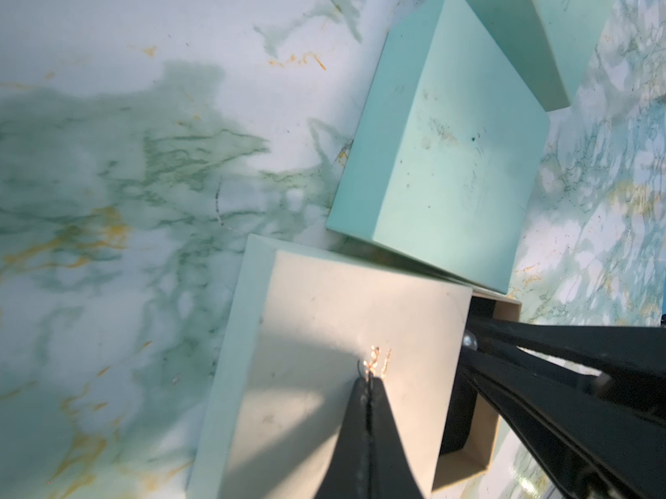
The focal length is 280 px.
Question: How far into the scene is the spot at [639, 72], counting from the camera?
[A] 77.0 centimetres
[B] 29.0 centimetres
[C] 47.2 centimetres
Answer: [B]

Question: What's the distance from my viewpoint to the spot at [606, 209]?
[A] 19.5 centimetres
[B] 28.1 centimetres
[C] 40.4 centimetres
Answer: [B]

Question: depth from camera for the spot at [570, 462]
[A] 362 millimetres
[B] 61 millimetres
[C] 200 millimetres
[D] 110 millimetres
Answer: [D]

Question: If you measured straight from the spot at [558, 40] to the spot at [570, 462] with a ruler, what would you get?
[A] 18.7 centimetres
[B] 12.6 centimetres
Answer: [A]

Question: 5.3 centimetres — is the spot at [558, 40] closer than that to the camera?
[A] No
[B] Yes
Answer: [A]

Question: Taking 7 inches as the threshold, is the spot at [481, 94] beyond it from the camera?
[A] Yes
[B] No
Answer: [B]

